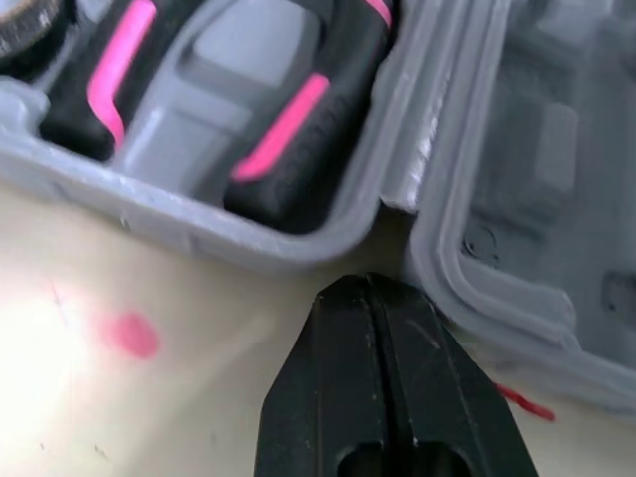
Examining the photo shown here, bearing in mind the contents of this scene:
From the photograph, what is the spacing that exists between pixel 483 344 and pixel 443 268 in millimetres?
15

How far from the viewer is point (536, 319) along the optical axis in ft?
0.264

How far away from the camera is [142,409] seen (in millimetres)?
86

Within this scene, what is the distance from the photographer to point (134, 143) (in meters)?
0.093

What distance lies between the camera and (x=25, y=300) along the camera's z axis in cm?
8.9

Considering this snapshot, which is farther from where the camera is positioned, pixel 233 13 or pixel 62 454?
pixel 233 13

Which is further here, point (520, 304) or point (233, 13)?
point (233, 13)

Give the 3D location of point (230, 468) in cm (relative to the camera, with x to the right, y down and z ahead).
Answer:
(-1.5, 3.9, 8.4)

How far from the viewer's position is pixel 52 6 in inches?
3.72

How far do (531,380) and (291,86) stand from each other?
0.075m

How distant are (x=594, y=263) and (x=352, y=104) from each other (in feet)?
0.198

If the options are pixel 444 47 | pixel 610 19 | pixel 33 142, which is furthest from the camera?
pixel 610 19

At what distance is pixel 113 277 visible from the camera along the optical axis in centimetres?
9.3

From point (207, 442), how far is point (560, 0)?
0.131 metres

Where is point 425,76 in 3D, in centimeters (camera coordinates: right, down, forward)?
(2.1, -3.2, 9.8)

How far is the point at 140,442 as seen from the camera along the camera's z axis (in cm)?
8.4

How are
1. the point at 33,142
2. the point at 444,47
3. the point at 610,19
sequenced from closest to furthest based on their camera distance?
the point at 33,142, the point at 444,47, the point at 610,19

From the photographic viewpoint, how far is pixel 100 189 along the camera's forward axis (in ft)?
0.249

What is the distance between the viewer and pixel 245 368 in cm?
9.1

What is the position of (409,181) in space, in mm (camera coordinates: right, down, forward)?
(16, -10, 86)

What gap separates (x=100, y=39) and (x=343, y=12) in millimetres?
49
